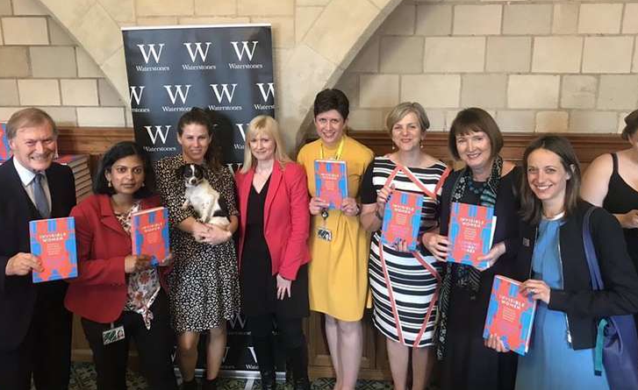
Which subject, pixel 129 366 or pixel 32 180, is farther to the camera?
pixel 129 366

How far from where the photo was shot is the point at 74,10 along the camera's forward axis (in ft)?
9.25

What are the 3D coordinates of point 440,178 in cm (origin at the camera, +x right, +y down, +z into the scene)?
(57, -8, 230)

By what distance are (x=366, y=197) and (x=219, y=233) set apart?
0.73 metres

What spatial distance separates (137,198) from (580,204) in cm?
181

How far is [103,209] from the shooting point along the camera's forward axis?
2.07m

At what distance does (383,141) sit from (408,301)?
1.10 metres

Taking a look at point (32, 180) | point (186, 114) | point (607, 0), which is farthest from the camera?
point (607, 0)

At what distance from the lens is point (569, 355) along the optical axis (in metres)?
1.75

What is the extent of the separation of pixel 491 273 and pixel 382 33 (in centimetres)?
172

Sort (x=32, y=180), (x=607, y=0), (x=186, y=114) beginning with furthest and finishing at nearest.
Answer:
(x=607, y=0), (x=186, y=114), (x=32, y=180)

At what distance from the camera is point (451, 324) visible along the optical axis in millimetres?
2166

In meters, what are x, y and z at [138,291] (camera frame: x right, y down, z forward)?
(-0.82, 0.44, 2.22)

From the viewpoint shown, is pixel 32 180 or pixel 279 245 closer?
pixel 32 180

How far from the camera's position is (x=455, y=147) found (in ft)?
6.99

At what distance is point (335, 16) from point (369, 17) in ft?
0.61

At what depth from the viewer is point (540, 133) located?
10.1ft

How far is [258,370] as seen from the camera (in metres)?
3.09

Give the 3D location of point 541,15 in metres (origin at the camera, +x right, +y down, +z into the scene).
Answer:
(1.35, -1.09, 2.95)

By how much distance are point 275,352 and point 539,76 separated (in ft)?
7.77

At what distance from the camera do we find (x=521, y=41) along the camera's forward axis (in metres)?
2.99

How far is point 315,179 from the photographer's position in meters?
2.38

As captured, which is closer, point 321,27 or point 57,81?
point 321,27
